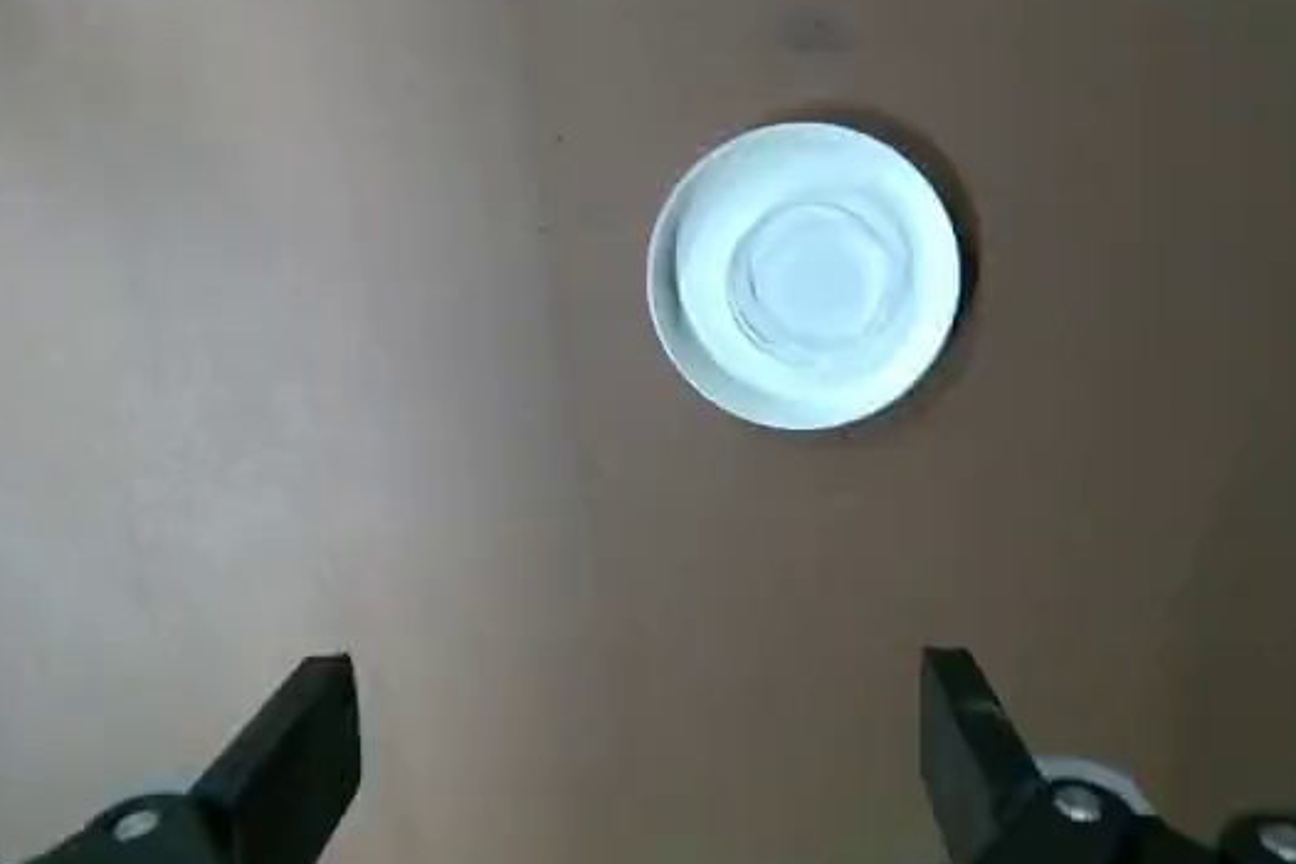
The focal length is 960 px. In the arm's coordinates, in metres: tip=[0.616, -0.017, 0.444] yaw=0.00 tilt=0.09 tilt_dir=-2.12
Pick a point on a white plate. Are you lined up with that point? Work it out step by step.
White plate: pixel (803, 257)
Spot straight below the gripper: (722, 275)
Error right in the picture ≈ 0.049 m
Error up in the picture ≈ 0.010 m
Picture right, in the arm's axes = (cos(yaw), sin(yaw)) = (cos(0.00), sin(0.00)) = (1.000, 0.000)
Picture up, in the arm's axes = (-sin(yaw), cos(yaw)) = (0.000, 1.000)
Move = error right × picture right + error up × picture up = 0.049 × (1.000, 0.000) + 0.010 × (0.000, 1.000) = (0.049, 0.010) m
Goal = tip + move = (0.616, -0.017) + (0.049, 0.010) = (0.665, -0.007) m
Distance to move = √(0.049² + 0.010²) = 0.050 m
Lined up (within 0.02 m)? 0.050 ≥ 0.02, so no
